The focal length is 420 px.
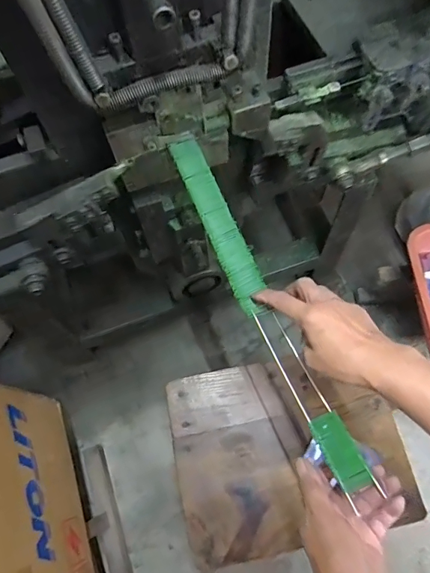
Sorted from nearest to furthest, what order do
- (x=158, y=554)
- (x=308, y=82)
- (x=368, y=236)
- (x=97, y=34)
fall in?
(x=97, y=34) → (x=308, y=82) → (x=158, y=554) → (x=368, y=236)

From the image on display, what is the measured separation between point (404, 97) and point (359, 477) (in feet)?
1.647

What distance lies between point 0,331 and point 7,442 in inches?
20.47

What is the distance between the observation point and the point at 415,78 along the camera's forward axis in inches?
22.23

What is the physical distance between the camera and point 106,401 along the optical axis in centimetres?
106.2

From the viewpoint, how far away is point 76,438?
1063 millimetres

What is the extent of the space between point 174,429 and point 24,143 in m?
0.434

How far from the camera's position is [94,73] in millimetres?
374

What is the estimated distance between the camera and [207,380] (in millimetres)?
644

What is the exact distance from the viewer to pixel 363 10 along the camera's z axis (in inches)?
24.35

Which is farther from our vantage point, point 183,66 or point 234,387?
point 234,387

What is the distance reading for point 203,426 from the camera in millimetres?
615

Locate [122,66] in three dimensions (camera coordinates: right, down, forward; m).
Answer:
(-0.088, -0.208, 0.401)

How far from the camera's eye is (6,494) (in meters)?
0.540

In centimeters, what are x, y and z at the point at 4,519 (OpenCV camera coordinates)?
(-25.5, 28.2, 51.2)

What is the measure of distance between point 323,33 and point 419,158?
839 millimetres

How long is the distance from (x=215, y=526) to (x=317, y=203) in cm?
82.2

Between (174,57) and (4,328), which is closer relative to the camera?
(174,57)

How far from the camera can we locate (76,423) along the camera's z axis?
1068mm

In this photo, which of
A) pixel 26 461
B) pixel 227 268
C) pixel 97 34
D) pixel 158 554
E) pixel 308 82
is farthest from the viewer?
pixel 158 554

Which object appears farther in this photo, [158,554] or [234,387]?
[158,554]

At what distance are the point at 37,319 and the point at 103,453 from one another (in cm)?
36.5

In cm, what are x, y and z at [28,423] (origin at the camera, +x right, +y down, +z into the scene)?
(-29.8, 21.9, 67.7)
